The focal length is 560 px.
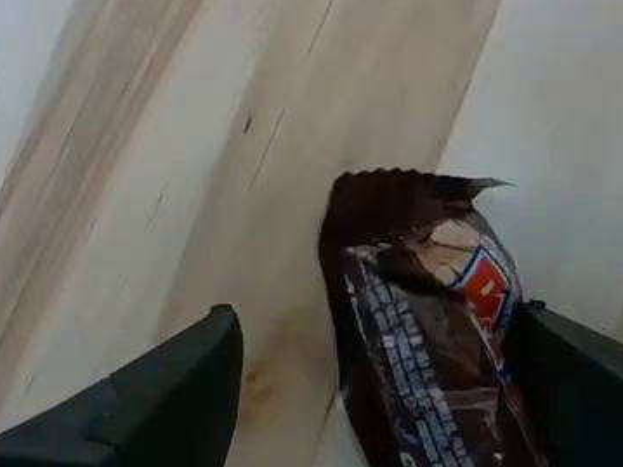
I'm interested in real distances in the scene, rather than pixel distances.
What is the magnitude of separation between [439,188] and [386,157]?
14 mm

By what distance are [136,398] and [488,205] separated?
0.078 meters

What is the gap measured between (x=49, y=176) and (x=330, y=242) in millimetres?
65

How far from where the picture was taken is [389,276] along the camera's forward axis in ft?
0.330

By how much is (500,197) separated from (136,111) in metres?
0.080

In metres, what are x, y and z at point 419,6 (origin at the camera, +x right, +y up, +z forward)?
(0.023, 0.048, 0.117)

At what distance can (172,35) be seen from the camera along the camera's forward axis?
12.3 cm

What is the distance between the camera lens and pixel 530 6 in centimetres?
11.4

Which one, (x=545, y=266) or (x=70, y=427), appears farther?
(x=545, y=266)

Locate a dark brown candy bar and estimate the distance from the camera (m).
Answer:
(438, 367), 0.097 m

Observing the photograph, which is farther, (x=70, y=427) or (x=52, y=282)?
(x=52, y=282)

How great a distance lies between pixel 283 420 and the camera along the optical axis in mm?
119

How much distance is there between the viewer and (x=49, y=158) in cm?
12.5

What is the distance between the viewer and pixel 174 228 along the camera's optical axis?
0.122 m

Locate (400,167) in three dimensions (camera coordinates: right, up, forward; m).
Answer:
(0.019, 0.014, 0.117)

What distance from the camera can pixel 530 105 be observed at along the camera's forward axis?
4.49 inches

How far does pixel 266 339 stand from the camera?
0.392ft

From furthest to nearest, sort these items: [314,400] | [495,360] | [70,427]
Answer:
[314,400]
[495,360]
[70,427]
